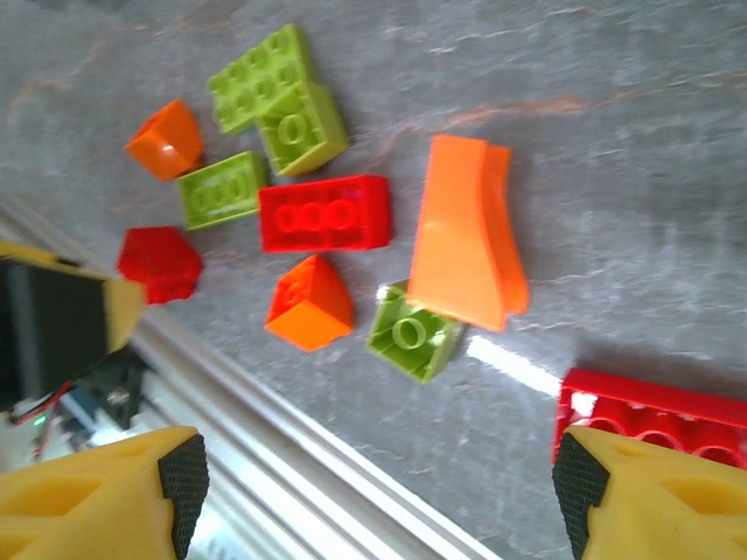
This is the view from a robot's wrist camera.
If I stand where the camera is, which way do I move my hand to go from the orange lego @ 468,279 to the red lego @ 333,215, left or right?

Left.

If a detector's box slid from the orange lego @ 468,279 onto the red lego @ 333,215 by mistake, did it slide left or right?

Left.

